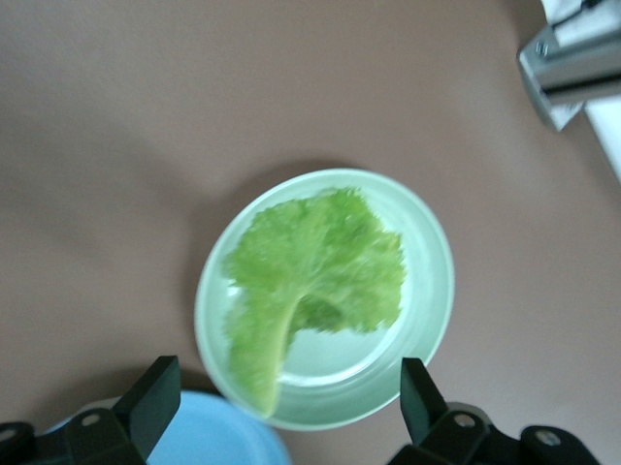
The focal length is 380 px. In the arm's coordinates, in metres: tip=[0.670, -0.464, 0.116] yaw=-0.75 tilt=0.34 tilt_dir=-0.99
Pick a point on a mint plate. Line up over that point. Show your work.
Mint plate: pixel (427, 321)
Spot straight below the gripper: (249, 301)
Offset right in the picture: about 0.147 m
Offset up in the picture: about -0.034 m
Picture right, in the arm's axes = (cos(yaw), sin(yaw)) = (cos(-0.75), sin(-0.75)) = (0.732, -0.682)
Picture up, in the arm's axes = (-sin(yaw), cos(yaw)) = (0.682, 0.732)
Move = offset right * picture right + offset up * picture up = 0.147 * (0.732, -0.682) + (-0.034) * (0.682, 0.732) = (0.084, -0.125) m
Goal = tip + move = (0.670, -0.464) + (0.084, -0.125) = (0.754, -0.589) m
Distance to move = sqrt(0.084^2 + (-0.125)^2) = 0.151 m
Lined up before moving (within 0.02 m)? 0.151 >= 0.02, so no
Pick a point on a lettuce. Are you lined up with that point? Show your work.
Lettuce: pixel (315, 281)
Spot straight below the gripper: (249, 301)
Offset right in the picture: about 0.049 m
Offset up in the picture: about 0.011 m
Picture right, in the arm's axes = (cos(yaw), sin(yaw)) = (cos(-0.75), sin(-0.75)) = (0.732, -0.682)
Picture up, in the arm's axes = (-sin(yaw), cos(yaw)) = (0.682, 0.732)
Move = offset right * picture right + offset up * picture up = 0.049 * (0.732, -0.682) + 0.011 * (0.682, 0.732) = (0.043, -0.025) m
Goal = tip + move = (0.670, -0.464) + (0.043, -0.025) = (0.713, -0.489) m
Distance to move = sqrt(0.043^2 + (-0.025)^2) = 0.050 m
Lined up (within 0.02 m)? 0.050 >= 0.02, so no
